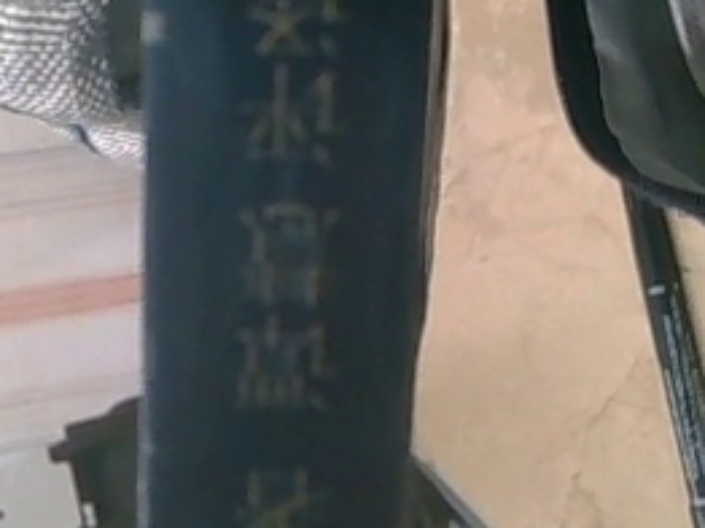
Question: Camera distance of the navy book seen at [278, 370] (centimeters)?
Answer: It's about 4.9 cm away.

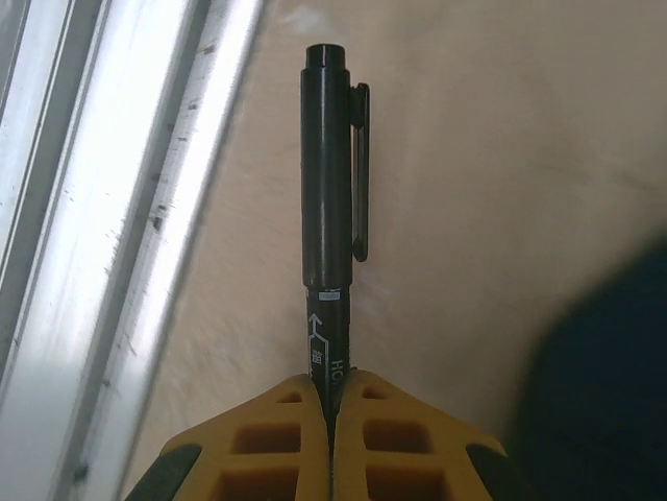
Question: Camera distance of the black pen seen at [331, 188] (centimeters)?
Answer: It's about 8.2 cm away.

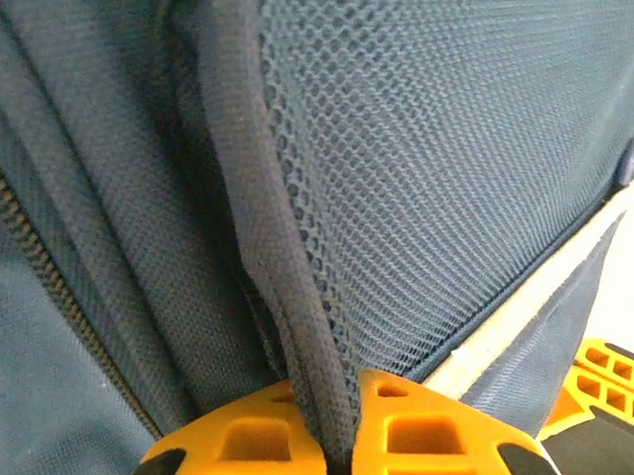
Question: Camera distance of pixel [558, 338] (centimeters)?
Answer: It's about 16.6 cm away.

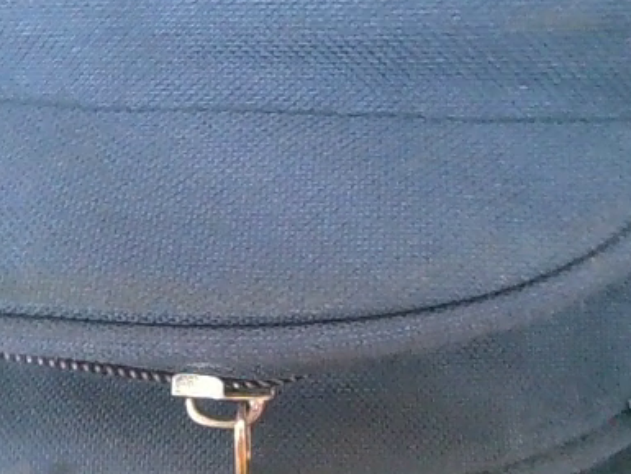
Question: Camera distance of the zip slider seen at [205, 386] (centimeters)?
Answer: It's about 8.7 cm away.

